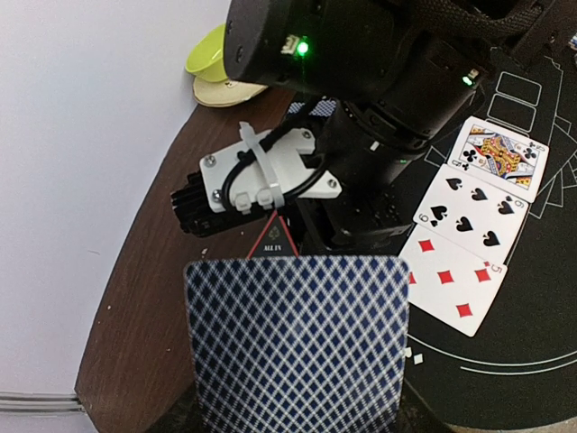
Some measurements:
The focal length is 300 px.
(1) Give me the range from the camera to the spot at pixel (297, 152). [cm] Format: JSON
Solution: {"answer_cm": 17.0}
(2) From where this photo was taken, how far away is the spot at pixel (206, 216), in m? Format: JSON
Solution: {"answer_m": 0.157}
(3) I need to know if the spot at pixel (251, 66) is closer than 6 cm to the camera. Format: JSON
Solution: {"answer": false}
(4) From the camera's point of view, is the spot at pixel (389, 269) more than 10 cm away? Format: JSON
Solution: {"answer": false}
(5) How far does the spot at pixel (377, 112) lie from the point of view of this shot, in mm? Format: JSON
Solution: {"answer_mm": 136}
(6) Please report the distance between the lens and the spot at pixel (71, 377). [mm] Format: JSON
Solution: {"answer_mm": 391}
